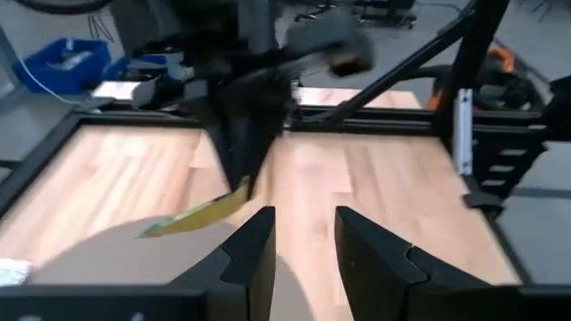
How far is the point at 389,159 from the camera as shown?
0.604 metres

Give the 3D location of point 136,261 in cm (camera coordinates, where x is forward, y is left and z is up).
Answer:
(42.1, 19.7, -13.3)

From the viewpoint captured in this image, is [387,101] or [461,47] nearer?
[461,47]

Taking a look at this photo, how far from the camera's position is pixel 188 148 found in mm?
611

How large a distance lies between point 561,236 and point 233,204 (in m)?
1.972

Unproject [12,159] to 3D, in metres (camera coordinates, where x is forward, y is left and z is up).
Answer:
(1.837, 1.593, 0.003)

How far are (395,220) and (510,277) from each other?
0.157 m

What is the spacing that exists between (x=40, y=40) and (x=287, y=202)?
3383mm

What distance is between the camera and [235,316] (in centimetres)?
4.8

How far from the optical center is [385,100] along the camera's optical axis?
0.759 m

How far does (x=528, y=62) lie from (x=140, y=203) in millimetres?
3765

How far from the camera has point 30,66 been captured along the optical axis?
2.384m

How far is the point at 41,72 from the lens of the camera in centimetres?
229.9

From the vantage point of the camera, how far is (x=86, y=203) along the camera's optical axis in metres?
0.496

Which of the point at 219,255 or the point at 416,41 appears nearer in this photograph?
the point at 219,255

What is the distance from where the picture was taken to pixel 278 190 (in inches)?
20.98

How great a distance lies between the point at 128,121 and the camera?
658mm

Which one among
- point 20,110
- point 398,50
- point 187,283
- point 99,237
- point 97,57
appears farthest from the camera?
point 398,50

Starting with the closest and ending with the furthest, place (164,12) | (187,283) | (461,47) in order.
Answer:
(187,283)
(164,12)
(461,47)

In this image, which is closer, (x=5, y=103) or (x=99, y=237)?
(x=99, y=237)

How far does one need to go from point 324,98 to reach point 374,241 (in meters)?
0.704

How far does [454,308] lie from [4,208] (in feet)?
2.034

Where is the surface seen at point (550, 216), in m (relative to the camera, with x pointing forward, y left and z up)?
(1.676, -1.358, -0.286)
